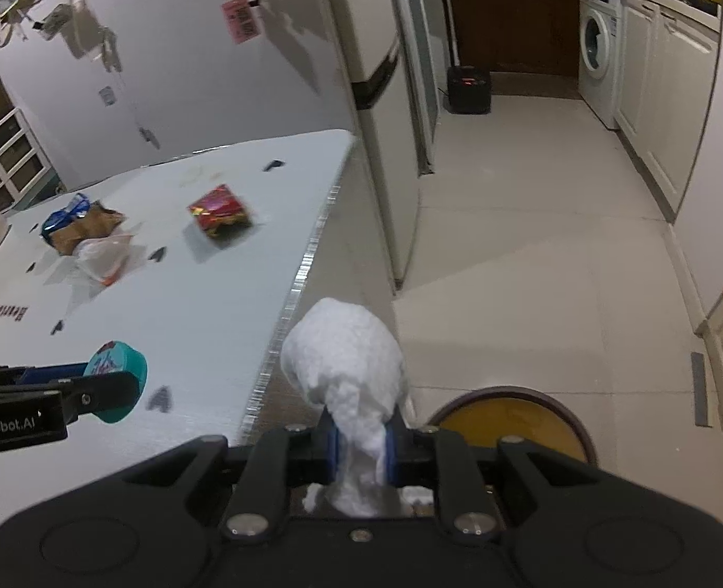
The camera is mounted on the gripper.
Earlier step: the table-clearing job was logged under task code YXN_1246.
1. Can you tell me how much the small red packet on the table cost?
No, I can't tell its price from the photo.
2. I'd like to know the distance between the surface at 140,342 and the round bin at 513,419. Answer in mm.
506 mm.
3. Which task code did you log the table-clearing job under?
YXN_1246
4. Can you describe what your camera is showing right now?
My gripper is holding a bunched white cloth beside a white table with a few small items on it, with a tiled floor, a round brownish object below and a washing machine in the background.
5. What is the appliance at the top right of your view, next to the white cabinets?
A washing machine
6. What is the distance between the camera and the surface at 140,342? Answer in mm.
347 mm.
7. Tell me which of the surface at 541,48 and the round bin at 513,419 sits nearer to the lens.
The round bin at 513,419.
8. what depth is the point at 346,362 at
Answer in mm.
124 mm.
